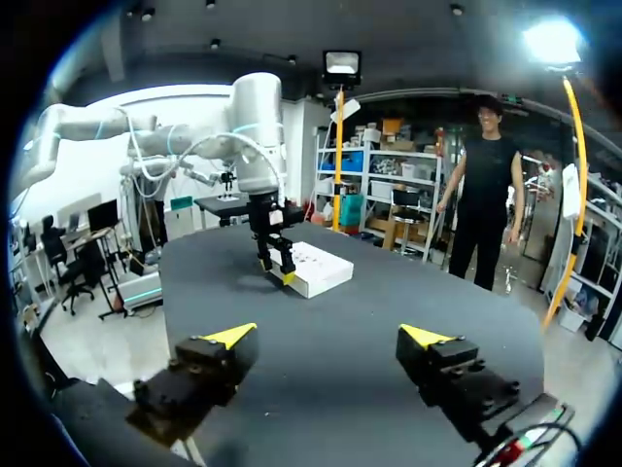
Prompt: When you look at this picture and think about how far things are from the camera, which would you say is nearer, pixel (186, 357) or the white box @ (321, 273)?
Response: Closer: pixel (186, 357)

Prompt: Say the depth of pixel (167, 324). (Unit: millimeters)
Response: That's 287 mm.

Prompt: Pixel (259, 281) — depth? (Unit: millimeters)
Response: Roughly 472 mm.

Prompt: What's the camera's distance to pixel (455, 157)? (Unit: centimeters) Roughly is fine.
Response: 227 cm, roughly.

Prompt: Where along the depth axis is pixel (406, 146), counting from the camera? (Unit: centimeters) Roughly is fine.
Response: It's roughly 223 cm from the lens.

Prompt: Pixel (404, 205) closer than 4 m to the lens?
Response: yep

